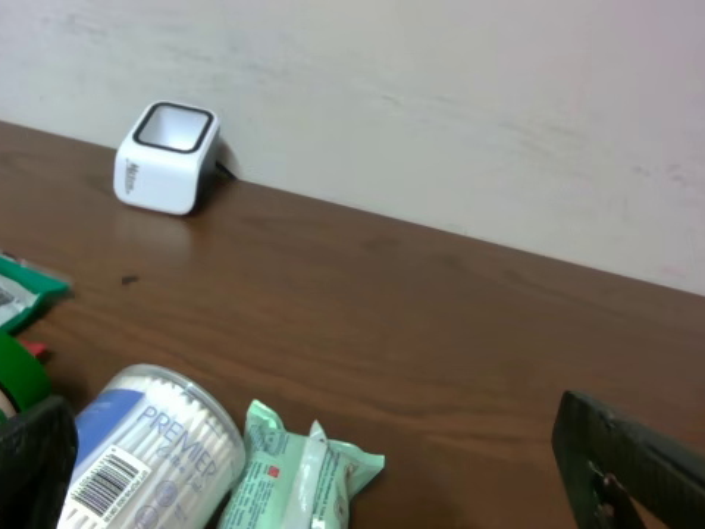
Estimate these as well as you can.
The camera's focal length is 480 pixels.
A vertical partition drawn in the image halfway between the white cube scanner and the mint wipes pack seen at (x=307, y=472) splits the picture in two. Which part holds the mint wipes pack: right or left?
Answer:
right
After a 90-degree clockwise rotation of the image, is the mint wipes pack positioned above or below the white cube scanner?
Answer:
below
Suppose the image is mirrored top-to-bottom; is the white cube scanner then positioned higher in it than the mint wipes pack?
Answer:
no
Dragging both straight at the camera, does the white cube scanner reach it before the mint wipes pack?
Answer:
no
